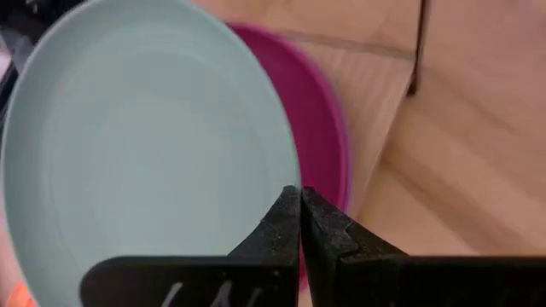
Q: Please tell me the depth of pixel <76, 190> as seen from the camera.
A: 17.7 centimeters
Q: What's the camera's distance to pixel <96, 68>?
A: 16.0 centimeters
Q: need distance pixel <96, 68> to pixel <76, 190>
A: 7.9 centimeters
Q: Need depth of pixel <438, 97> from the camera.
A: 19.0 centimeters
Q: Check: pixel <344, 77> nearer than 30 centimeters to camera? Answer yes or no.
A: Yes
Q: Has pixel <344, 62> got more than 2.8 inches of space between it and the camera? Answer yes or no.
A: Yes
